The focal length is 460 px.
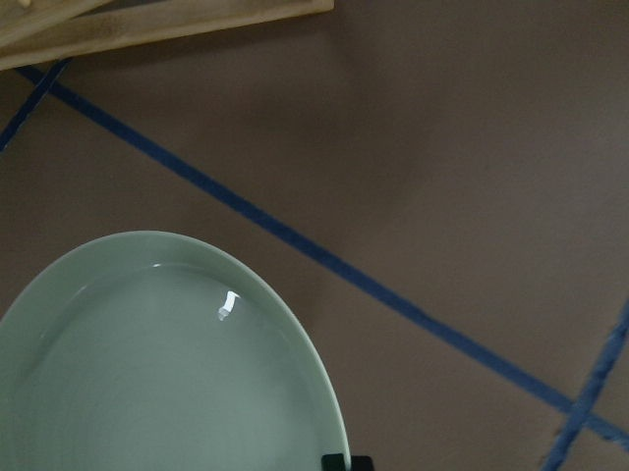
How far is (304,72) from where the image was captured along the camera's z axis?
0.30 metres

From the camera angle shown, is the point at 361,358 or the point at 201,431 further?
the point at 361,358

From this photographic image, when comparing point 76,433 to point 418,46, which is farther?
point 418,46

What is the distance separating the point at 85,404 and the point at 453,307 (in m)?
0.20

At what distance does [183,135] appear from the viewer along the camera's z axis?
0.31 meters

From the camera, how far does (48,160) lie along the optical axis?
316 millimetres

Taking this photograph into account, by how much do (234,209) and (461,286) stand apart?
0.15 metres

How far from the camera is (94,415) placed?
0.21m

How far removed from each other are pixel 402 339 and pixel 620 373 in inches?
4.87

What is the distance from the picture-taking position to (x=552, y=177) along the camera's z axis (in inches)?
10.98

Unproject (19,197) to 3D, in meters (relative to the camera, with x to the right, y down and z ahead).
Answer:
(-0.205, -0.028, 0.316)

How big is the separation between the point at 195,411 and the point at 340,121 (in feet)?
0.63

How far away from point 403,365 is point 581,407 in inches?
4.03

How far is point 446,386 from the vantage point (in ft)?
0.88

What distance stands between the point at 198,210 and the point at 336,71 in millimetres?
130

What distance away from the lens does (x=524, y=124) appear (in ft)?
0.93

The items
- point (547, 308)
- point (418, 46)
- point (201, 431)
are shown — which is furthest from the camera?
point (418, 46)

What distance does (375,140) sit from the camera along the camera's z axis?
29.2cm

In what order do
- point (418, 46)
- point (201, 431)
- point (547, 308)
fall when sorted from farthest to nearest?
point (418, 46) > point (547, 308) > point (201, 431)

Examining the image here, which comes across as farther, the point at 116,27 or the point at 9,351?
the point at 116,27

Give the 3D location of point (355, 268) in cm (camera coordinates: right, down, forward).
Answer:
(2.5, 1.9, 28.3)

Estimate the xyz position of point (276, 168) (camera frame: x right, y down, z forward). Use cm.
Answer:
(-2.5, -4.5, 29.6)

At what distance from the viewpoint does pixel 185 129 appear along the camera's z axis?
1.007 feet
